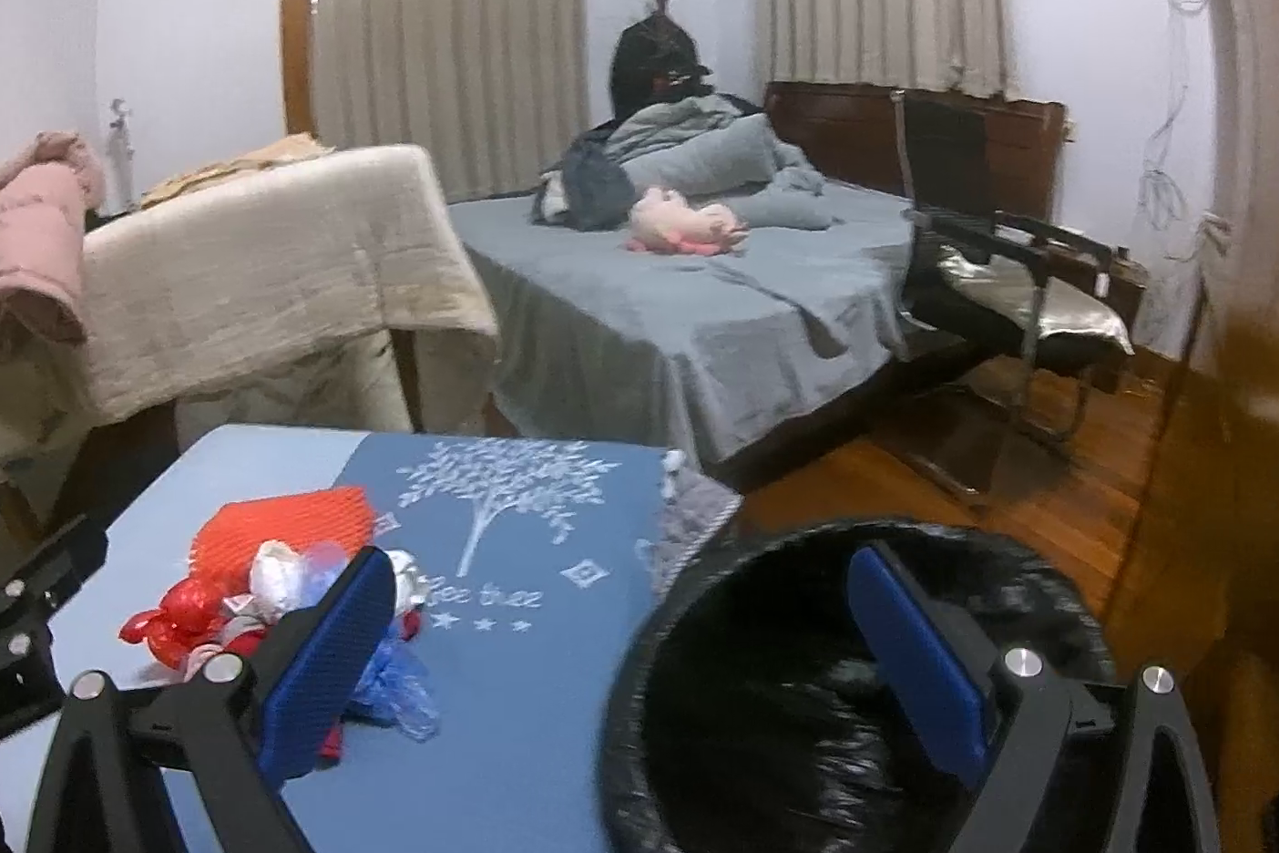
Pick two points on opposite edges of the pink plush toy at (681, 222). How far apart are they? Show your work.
Real size ≈ 30.1 cm
Opposite edges: (629, 216), (745, 230)
Apparent size = √((745 − 629)² + (230 − 216)²) = 117 px
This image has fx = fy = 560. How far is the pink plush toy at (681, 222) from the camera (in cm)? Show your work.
Depth = focal length × real size / apparent size = 560 × 30.1 / 117 = 144.1 cm
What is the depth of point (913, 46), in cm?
209.8
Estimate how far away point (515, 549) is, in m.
0.43
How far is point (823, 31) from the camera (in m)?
2.47
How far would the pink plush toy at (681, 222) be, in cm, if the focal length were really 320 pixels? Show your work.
Depth = focal length × real size / apparent size = 320 × 30.1 / 117 = 82.3 cm
